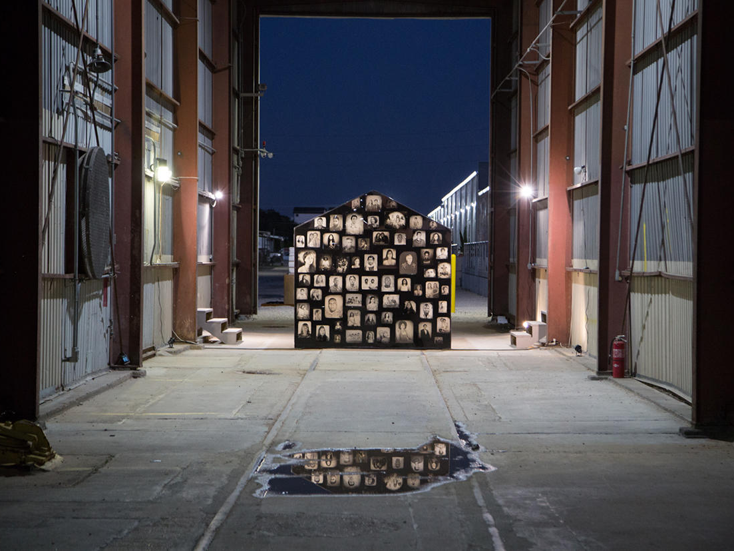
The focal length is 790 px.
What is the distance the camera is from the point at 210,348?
17.7 metres

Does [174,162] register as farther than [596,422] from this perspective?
Yes

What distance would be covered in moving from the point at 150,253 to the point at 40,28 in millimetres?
6965

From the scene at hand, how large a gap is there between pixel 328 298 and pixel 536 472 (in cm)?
1041

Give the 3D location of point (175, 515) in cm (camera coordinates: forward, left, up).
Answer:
(611, 147, -184)

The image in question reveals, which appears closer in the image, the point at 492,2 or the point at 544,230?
the point at 544,230

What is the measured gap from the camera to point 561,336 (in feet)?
57.8

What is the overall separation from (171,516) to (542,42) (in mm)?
18096

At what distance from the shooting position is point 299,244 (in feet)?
56.3

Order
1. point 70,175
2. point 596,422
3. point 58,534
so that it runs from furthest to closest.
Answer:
point 70,175 > point 596,422 > point 58,534

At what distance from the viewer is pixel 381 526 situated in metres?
5.83

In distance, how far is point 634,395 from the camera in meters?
11.7

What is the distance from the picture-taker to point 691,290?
421 inches

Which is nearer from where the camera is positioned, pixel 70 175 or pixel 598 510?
pixel 598 510

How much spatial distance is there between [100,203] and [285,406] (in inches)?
174

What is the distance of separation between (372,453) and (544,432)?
7.43ft

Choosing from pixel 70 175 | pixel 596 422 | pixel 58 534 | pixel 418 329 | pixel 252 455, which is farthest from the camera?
pixel 418 329

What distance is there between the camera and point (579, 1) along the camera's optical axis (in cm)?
1699

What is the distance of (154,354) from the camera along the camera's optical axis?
1578cm

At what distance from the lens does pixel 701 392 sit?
9007mm

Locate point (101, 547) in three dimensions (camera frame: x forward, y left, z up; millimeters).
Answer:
(5394, 1797, -1838)

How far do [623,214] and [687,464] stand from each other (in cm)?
665

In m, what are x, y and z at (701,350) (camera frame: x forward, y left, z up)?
(8.98, -3.82, -0.86)
